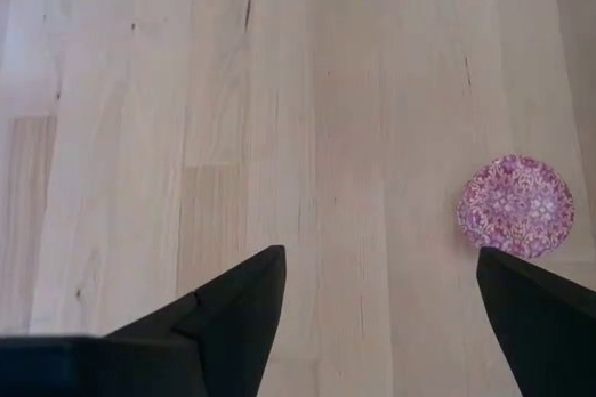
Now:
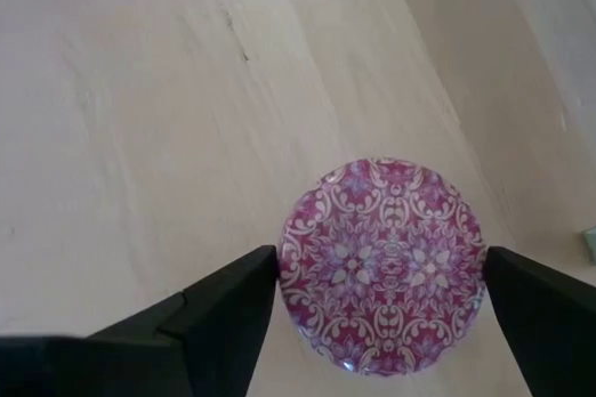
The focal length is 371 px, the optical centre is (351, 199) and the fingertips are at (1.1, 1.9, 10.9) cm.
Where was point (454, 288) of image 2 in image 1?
[554, 221]
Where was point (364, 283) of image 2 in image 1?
[507, 211]
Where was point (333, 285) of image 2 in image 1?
[493, 208]
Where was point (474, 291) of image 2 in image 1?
[565, 225]
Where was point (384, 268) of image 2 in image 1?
[518, 205]
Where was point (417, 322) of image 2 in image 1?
[532, 234]
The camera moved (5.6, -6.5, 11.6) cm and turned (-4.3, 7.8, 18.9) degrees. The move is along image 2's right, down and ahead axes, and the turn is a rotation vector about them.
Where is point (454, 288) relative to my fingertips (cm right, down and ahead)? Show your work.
In image 1: (554, 221)
Lens distortion: small
Without the rotation = (554, 221) rotated by (4.3, -7.8, -18.9) degrees = (486, 138)
Shift in y = 138 - 288 = -150 px
Pixels from centre = 138 - 199 = -61 px
Depth = (focal length * move down - pixels from centre * move ahead) / shift = (371 * (-6.5) - (-61) * 11.6) / (-150) = (-2411.5 - (-707.6)) / (-150) = -1703.9 / (-150) = 11.4 cm
Right of the camera = (x - centre x) * depth / focal length = (454 - 351) * 11.4 / 371 = 3.2 cm
Down from the camera = (y - centre y) * depth / focal length = (288 - 199) * 11.4 / 371 = 2.7 cm
From the fingertips = (right, down, depth) - fingertips = (3.2, 2.7, 11.4) - (1.1, 1.9, 10.9) = (2.1, 0.8, 0.5) cm
If I closed now, would that point be between the fingertips? maybe
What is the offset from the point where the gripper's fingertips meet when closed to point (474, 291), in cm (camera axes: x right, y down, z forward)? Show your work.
In image 1: (565, 225)
Lens distortion: small
Without the rotation = (565, 225) rotated by (4.3, -7.8, -18.9) degrees = (496, 138)
Shift in y = 138 - 291 = -153 px
Pixels from centre = 138 - 199 = -61 px
Depth = (focal length * move down - pixels from centre * move ahead) / shift = (371 * (-6.5) - (-61) * 11.6) / (-153) = (-2411.5 - (-707.6)) / (-153) = -1703.9 / (-153) = 11.1 cm
Right of the camera = (x - centre x) * depth / focal length = (474 - 351) * 11.1 / 371 = 3.7 cm
Down from the camera = (y - centre y) * depth / focal length = (291 - 199) * 11.1 / 371 = 2.8 cm
From the fingertips = (right, down, depth) - fingertips = (3.7, 2.8, 11.1) - (1.1, 1.9, 10.9) = (2.6, 0.9, 0.2) cm
If I closed now, would that point be between the fingertips? maybe
